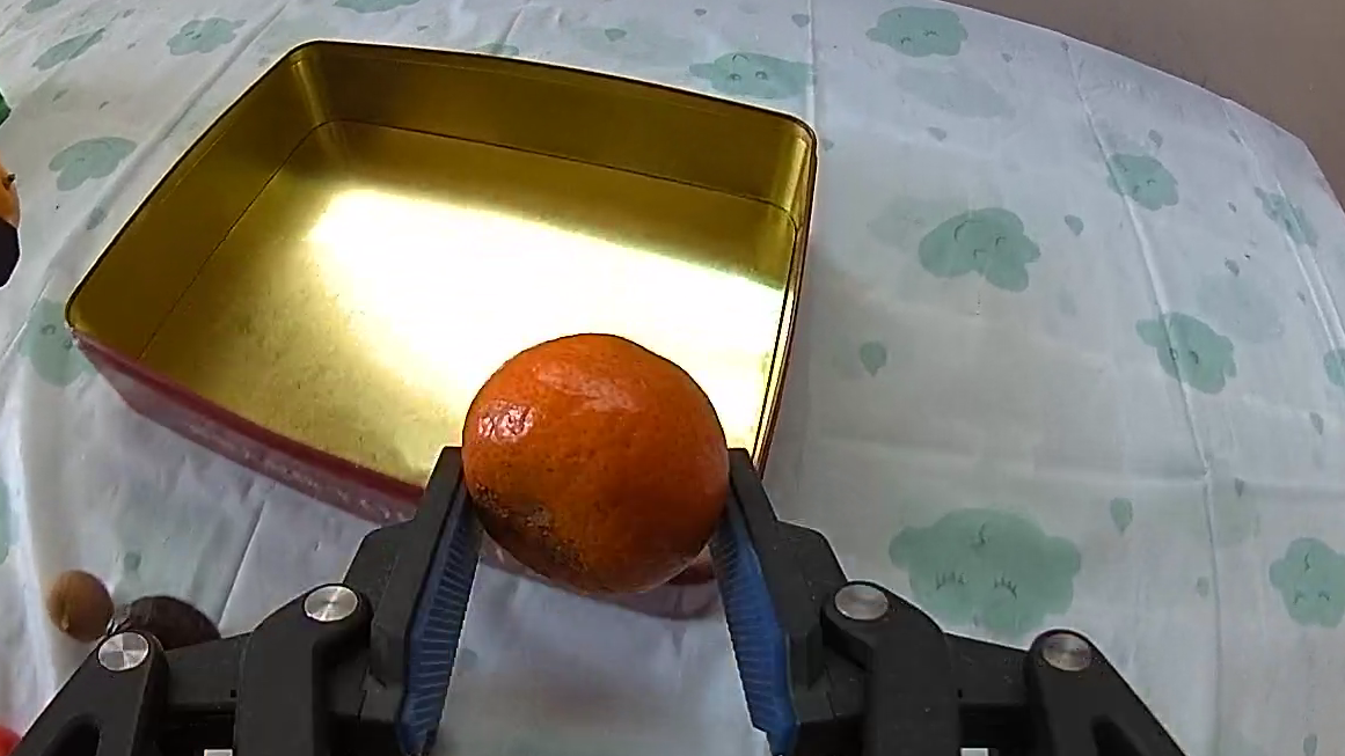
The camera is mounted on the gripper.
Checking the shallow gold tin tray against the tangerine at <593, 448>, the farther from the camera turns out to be the shallow gold tin tray.
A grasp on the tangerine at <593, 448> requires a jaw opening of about 0.040 meters.
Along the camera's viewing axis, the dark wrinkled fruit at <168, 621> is 0.161 meters out.
